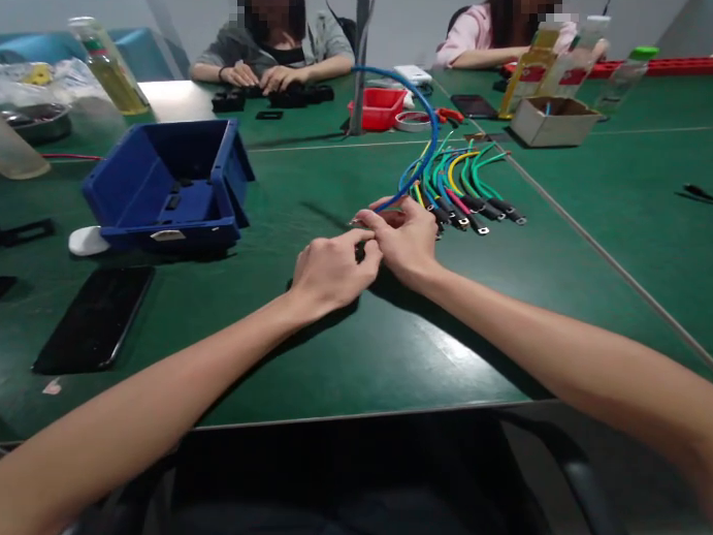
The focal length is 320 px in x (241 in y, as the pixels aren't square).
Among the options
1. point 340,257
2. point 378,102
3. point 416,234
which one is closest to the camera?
point 340,257

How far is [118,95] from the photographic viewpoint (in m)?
0.768

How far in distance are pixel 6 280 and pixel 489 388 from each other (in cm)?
58.2

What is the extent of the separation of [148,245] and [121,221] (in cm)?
5.1

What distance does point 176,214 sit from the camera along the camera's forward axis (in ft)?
1.588

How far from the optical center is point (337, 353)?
0.305m

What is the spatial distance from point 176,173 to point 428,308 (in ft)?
1.604

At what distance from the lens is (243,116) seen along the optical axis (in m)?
0.773

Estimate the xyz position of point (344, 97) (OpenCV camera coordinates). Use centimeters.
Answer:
(-3.1, -57.3, 82.1)

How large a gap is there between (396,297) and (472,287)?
3.35 inches

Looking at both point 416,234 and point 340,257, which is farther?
point 416,234

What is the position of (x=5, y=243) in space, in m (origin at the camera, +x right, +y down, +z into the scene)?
(-0.498, -0.044, 0.442)

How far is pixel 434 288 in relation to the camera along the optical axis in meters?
0.311

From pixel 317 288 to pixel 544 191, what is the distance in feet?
1.448

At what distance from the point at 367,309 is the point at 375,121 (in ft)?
1.863

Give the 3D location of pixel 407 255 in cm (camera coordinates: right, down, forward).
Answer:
(5.2, -1.6, 32.7)

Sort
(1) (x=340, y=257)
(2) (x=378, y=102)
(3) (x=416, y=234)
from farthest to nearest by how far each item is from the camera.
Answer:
(2) (x=378, y=102)
(3) (x=416, y=234)
(1) (x=340, y=257)

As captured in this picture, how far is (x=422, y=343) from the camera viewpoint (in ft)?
1.023

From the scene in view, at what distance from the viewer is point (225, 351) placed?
0.253 m

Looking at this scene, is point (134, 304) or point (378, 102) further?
point (378, 102)

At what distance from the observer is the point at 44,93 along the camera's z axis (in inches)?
29.52

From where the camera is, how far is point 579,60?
616 mm
